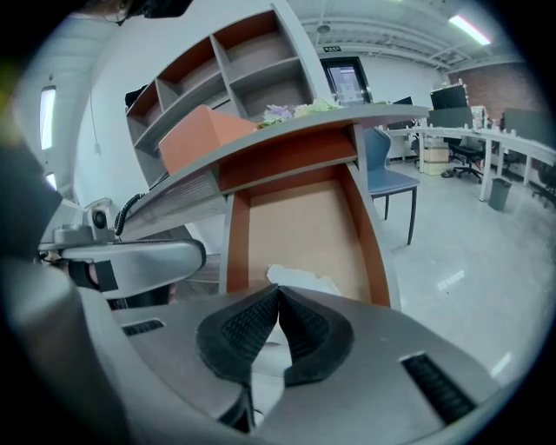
Depth of the blue-grey office chair located at <389, 177> from the viewer? (in inches)
25.8
what is distance of the spot at <236, 278> to the camera
(in inches)
6.6
Along the viewing direction, how far away is the spot at <293, 149>? (in inches)
6.7
How far is the spot at <293, 149> from the blue-grey office chair located at <389, 177>? (in inches)
33.1
Camera-to-spot at <258, 117> range? (in inches)
18.0
Looking from the camera, how much further away is the spot at <251, 124> than the spot at <216, 166>? (in inches)
3.3
is the spot at <234, 282> closer than 9 inches to the camera
Return a boolean.
True
